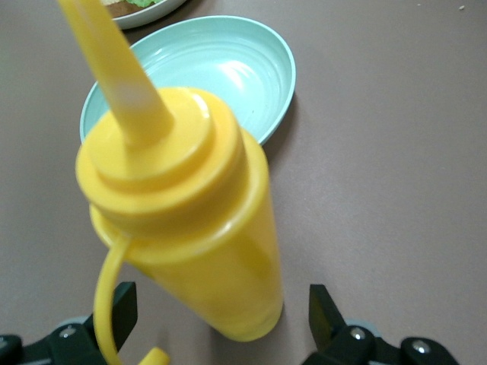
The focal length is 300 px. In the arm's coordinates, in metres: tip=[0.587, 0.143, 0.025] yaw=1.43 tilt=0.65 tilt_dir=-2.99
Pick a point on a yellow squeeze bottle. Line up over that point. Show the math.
Yellow squeeze bottle: pixel (173, 178)
Where the gripper would land: (226, 290)
Gap right in the image ≈ 0.019 m (measured in the arm's xy plane; from this camera angle, the point appears left of the landing spot)
Gap up in the image ≈ 0.008 m
Image right, in the arm's axes = (cos(yaw), sin(yaw)) = (cos(1.43), sin(1.43)) = (0.140, 0.990)
Image up, in the arm's axes = (-sin(yaw), cos(yaw)) = (-0.990, 0.140)
Move = gap right × image right + gap up × image up = 0.019 × (0.140, 0.990) + 0.008 × (-0.990, 0.140) = (-0.005, 0.020) m
Target = tip + move = (0.587, 0.143) + (-0.005, 0.020) = (0.582, 0.163) m
Distance to move = √((-0.005)² + 0.020²) = 0.021 m
Lined up before moving (within 0.02 m)? 0.021 ≥ 0.02, so no
